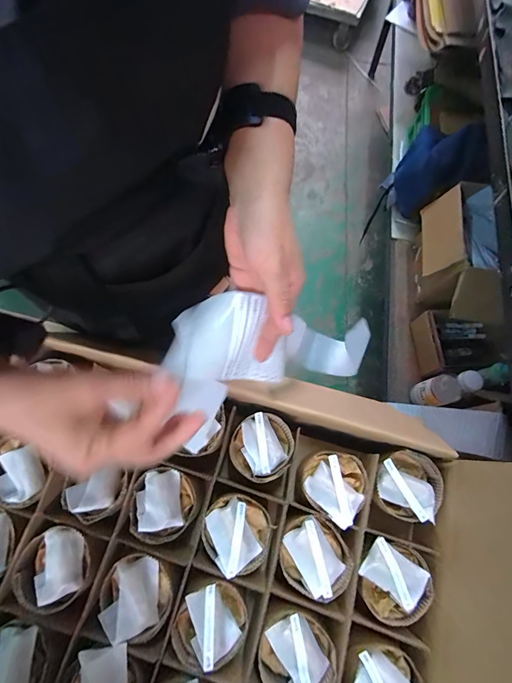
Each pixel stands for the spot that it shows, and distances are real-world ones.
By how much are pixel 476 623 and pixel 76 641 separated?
420mm

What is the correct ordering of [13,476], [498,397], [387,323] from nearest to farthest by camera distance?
[13,476] → [498,397] → [387,323]

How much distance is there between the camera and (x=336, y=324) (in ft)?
4.257

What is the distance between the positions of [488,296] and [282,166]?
1.996 feet

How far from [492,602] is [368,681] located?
0.158m

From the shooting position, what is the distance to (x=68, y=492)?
394mm

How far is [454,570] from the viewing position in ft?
1.286

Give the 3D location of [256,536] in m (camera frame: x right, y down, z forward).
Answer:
(0.001, 0.238, 0.415)

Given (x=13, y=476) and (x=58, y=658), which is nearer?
(x=58, y=658)

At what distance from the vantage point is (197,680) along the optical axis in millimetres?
356

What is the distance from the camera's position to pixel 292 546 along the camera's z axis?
16.11 inches

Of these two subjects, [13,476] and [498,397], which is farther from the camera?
[498,397]

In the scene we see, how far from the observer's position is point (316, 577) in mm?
392

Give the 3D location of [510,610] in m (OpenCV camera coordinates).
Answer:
(0.247, 0.260, 0.329)

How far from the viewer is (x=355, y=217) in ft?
4.595

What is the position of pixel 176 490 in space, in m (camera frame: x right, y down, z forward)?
(-0.097, 0.182, 0.413)

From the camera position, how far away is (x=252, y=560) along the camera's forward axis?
396 mm

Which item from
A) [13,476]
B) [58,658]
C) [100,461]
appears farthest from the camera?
[13,476]

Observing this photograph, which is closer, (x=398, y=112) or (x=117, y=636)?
(x=117, y=636)

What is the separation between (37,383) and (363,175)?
1.579 meters

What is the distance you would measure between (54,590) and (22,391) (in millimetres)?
290

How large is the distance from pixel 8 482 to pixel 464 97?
137.1cm

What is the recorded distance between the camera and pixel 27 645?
0.357 meters
